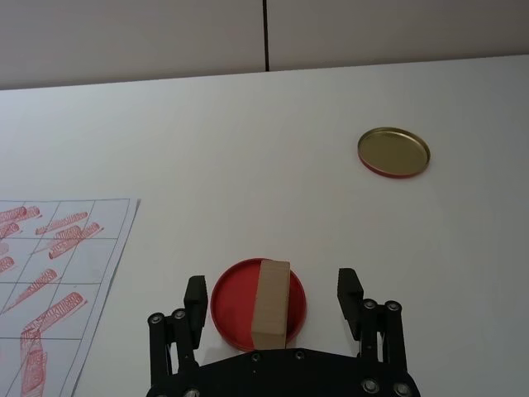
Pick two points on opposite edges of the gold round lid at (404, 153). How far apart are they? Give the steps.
Real size ≈ 7.2 cm
Edges: (357, 153), (430, 153)
Size in pixels = 430 - 357 = 73 px
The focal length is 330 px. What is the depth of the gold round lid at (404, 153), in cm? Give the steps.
Depth = focal length · real size / size in pixels = 330 · 7.2 / 73 = 32.5 cm
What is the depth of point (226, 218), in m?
0.286
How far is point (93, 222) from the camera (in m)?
0.285
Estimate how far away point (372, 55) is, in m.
0.414
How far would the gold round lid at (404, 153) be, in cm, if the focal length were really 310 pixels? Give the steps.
Depth = focal length · real size / size in pixels = 310 · 7.2 / 73 = 30.6 cm
